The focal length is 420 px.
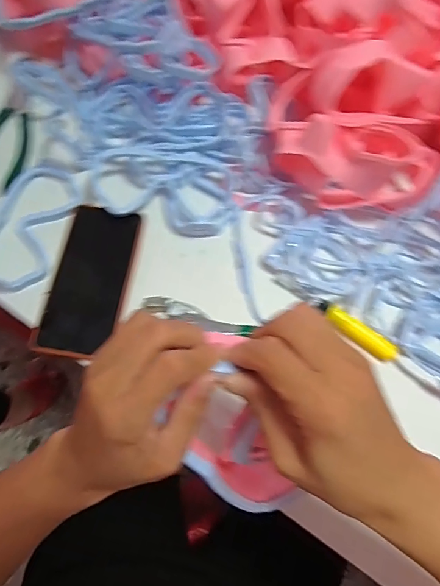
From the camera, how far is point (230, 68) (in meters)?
0.488

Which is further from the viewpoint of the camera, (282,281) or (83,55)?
(83,55)

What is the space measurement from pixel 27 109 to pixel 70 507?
458 millimetres

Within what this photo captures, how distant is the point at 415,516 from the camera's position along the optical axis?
213 mm

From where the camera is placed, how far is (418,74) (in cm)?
41.1

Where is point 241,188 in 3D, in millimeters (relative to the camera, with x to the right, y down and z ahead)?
(23, -116, 462)

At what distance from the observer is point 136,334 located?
0.229 m

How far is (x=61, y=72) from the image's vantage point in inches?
19.56

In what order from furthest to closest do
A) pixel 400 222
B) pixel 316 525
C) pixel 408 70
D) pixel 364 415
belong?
1. pixel 400 222
2. pixel 408 70
3. pixel 316 525
4. pixel 364 415

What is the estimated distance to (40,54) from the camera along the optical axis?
22.78 inches

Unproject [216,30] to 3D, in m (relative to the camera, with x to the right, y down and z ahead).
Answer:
(-0.005, -0.315, 0.498)

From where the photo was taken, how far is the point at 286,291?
0.440m

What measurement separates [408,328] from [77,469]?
32.1 centimetres

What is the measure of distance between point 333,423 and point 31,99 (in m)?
0.507

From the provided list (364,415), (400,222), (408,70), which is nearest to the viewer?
(364,415)

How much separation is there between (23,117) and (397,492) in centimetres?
52.8

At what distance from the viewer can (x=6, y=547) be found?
10.08 inches

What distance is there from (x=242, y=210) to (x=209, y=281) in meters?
0.095

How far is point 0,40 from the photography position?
53.4 centimetres

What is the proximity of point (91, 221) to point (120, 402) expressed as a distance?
28.9cm

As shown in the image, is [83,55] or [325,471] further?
[83,55]

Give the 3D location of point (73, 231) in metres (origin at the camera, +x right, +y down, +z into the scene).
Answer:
(-0.154, -0.065, 0.431)
